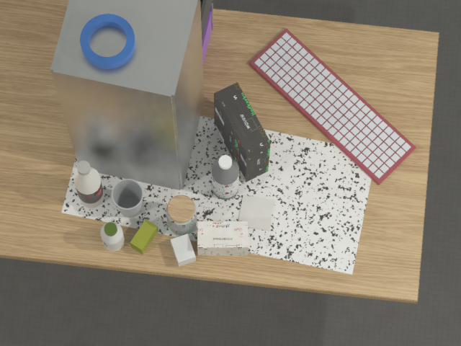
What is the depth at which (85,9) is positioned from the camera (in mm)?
3251

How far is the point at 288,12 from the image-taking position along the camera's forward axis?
190.04 inches

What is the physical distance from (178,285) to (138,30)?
147.2cm

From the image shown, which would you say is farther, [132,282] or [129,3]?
[132,282]

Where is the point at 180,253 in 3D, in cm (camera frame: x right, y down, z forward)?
(-11.6, 18.6, 373.1)

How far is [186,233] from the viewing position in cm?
376.9

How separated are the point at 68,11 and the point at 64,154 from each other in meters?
0.663

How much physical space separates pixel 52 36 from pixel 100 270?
2.951 ft

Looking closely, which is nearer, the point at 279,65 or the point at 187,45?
the point at 187,45

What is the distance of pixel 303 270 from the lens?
12.343 ft

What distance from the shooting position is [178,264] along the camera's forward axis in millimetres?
3758

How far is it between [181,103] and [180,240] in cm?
47.7

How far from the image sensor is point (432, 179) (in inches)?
184.01

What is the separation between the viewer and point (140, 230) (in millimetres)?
3745

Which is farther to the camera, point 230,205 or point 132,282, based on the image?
point 132,282

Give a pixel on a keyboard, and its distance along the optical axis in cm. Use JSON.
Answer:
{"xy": [332, 107], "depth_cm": 386.4}

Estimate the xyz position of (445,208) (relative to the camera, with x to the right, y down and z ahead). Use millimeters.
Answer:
(621, 103, 4647)

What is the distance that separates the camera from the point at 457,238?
4621 mm
